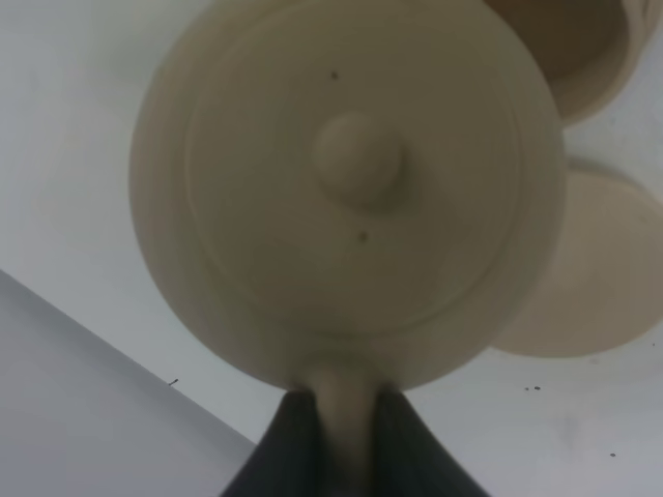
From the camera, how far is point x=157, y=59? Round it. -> 26 cm
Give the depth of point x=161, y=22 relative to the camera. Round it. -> 24 cm
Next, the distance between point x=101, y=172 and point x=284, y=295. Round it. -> 20 cm
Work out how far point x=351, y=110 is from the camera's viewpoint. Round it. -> 14 cm
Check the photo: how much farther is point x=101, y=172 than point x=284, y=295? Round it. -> 16 cm
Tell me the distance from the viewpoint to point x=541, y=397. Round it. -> 33 cm
